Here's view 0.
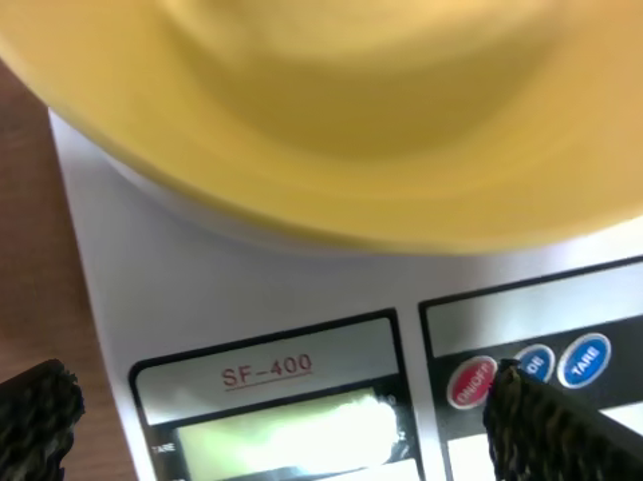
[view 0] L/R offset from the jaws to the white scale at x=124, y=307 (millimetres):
left: 39
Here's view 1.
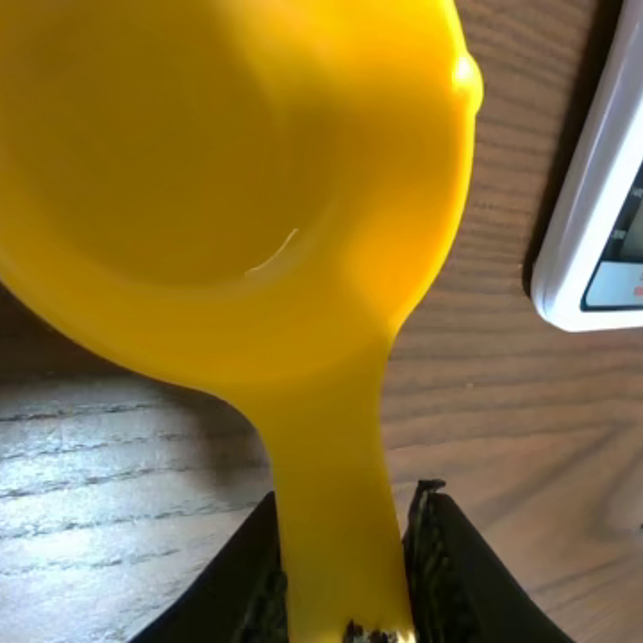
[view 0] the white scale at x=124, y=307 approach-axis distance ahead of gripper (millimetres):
17
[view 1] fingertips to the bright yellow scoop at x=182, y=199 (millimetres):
59
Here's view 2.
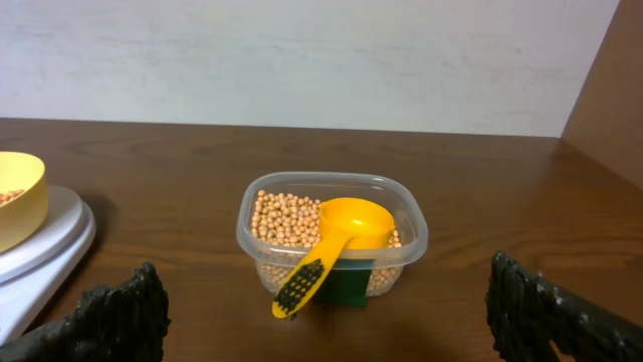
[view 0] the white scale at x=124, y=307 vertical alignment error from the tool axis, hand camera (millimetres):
up: 11
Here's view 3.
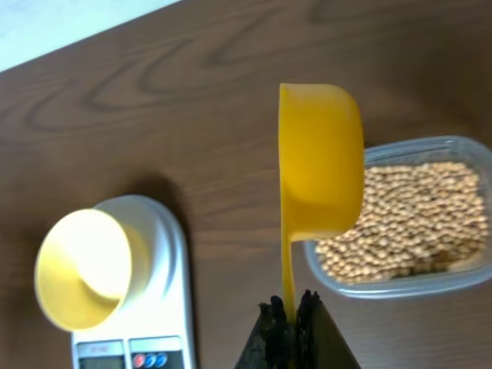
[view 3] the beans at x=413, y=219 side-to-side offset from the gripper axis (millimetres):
right: 109
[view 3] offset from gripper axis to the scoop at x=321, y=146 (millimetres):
right: 11, up: 41
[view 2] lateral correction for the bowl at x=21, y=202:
left
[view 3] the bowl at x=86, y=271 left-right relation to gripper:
left
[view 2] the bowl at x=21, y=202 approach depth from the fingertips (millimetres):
152
